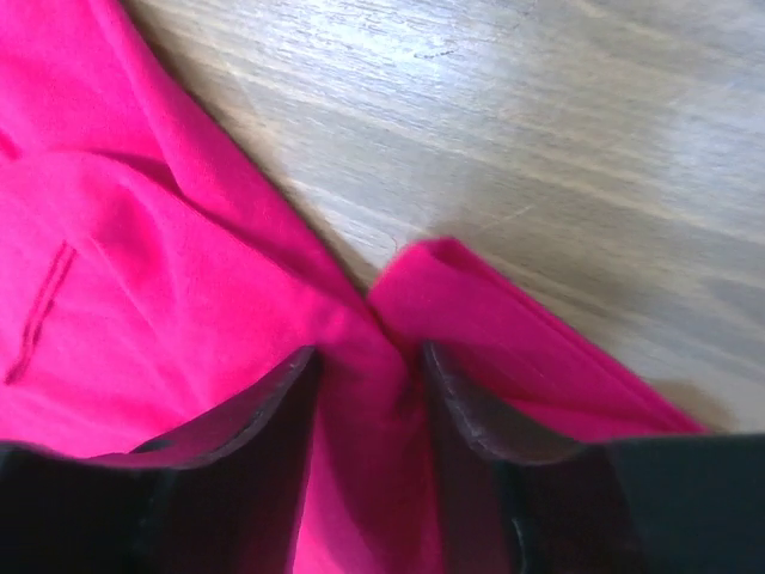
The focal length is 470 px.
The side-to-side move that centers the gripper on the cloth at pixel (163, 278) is 6.9 centimetres to the left.
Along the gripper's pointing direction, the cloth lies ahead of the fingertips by 2.4 centimetres.
